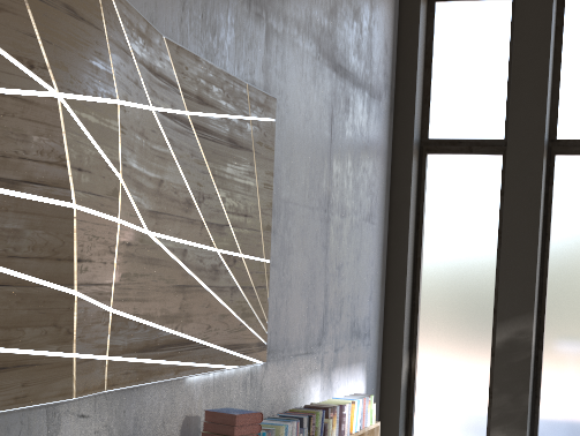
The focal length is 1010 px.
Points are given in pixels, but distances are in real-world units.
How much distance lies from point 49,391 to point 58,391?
0.20 feet

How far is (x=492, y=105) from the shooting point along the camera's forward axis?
28.3ft

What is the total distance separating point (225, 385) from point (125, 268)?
1.50 metres

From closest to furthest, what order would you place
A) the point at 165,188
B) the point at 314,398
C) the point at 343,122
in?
the point at 165,188
the point at 314,398
the point at 343,122

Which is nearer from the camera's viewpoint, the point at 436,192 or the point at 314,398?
the point at 314,398

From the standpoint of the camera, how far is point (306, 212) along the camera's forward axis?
21.5 feet

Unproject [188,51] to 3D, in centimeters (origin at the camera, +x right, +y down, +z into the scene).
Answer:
(-46, -75, 483)

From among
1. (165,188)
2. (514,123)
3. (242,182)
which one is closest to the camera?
(165,188)

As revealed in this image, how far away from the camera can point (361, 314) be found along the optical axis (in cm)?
782

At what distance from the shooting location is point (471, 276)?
857cm

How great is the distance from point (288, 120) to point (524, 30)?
2899 millimetres

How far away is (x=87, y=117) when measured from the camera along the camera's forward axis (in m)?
3.50

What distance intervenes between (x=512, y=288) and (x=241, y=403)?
3.31 m

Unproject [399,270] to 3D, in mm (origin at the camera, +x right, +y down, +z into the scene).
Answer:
(914, 437, 8439)

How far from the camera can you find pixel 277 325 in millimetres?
6098

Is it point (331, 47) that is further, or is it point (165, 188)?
point (331, 47)

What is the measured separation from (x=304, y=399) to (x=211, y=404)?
1.50 metres

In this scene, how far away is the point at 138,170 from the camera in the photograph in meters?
4.13

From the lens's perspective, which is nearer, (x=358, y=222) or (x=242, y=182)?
(x=242, y=182)

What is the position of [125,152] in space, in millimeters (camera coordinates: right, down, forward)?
(-611, -234, 3886)

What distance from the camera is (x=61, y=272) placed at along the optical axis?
3.49 m

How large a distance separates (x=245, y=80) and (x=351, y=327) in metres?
2.60

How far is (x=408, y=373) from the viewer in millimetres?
8642
